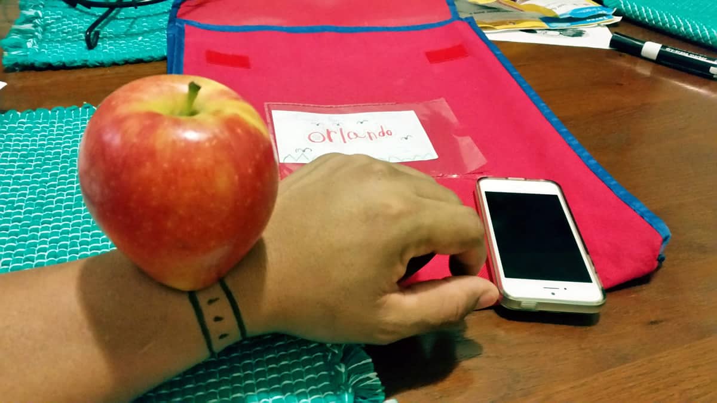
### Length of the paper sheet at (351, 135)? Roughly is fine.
approx. 100 millimetres

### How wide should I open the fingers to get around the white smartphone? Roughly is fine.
approx. 49 millimetres

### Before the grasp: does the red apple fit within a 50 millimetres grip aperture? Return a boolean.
false

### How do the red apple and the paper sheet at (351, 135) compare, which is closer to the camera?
the red apple

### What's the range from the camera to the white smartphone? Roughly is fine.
approx. 387 millimetres

